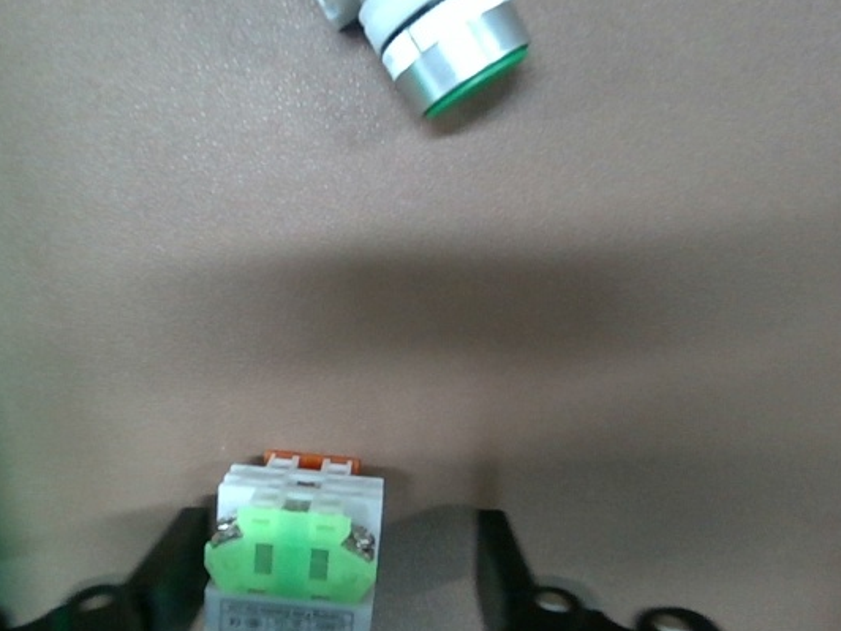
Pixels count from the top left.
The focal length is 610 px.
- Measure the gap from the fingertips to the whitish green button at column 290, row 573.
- I estimate 1.4 in.
